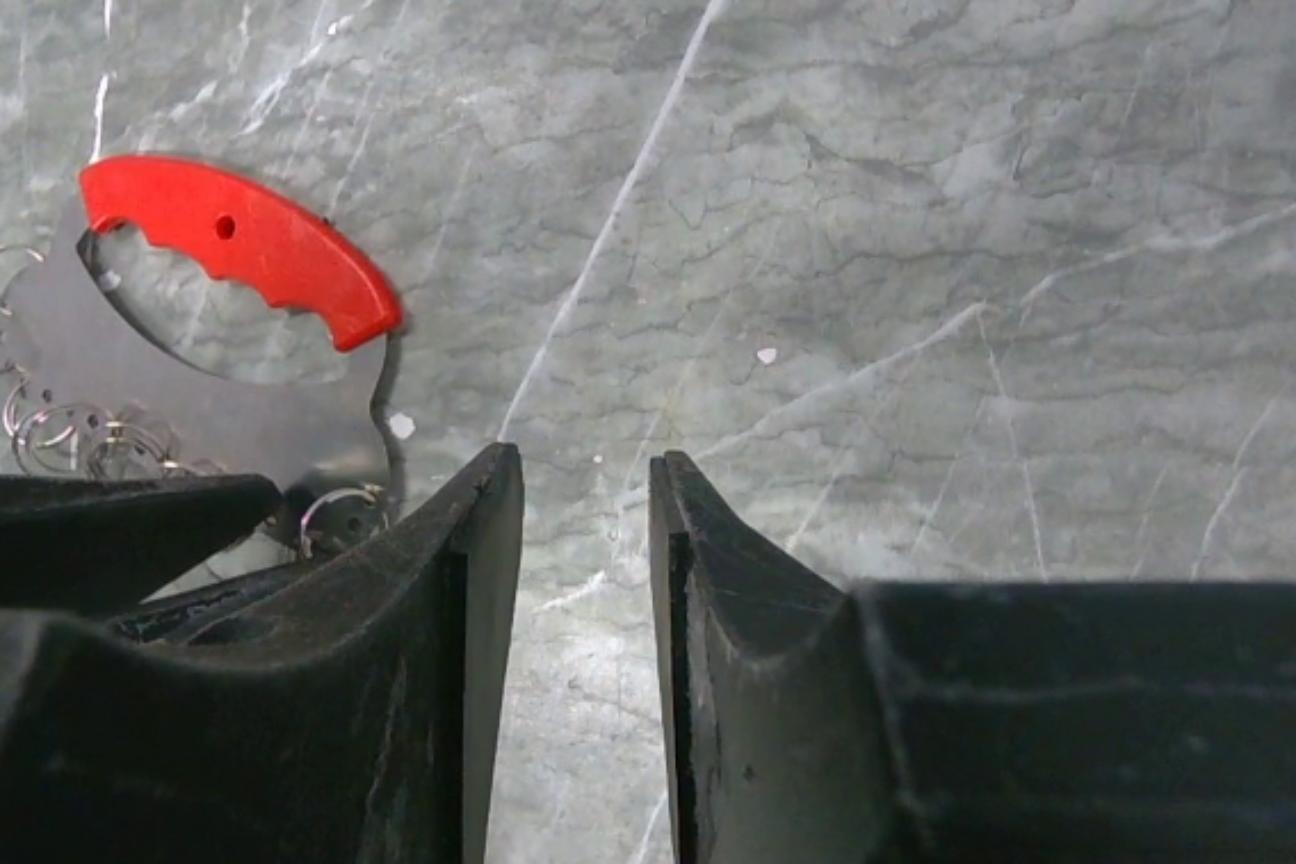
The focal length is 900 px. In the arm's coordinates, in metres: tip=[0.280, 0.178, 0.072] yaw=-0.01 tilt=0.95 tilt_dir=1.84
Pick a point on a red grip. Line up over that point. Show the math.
Red grip: at (249, 235)
Going straight down, the gripper lands at: (704, 434)
Gap right in the picture ≈ -0.126 m
Gap up in the picture ≈ 0.051 m
Picture right, in the arm's axes = (cos(yaw), sin(yaw)) = (cos(-0.01), sin(-0.01)) = (1.000, -0.010)
Picture up, in the arm's axes = (-sin(yaw), cos(yaw)) = (0.010, 1.000)
Move = gap right · picture right + gap up · picture up = -0.126 · (1.000, -0.010) + 0.051 · (0.010, 1.000) = (-0.125, 0.052) m
New position = tip + move = (0.280, 0.178) + (-0.125, 0.052) = (0.155, 0.230) m
Length of the move = √((-0.125)² + 0.052²) = 0.135 m
Lined up to begin with (within 0.02 m)? 0.135 ≥ 0.02, so no
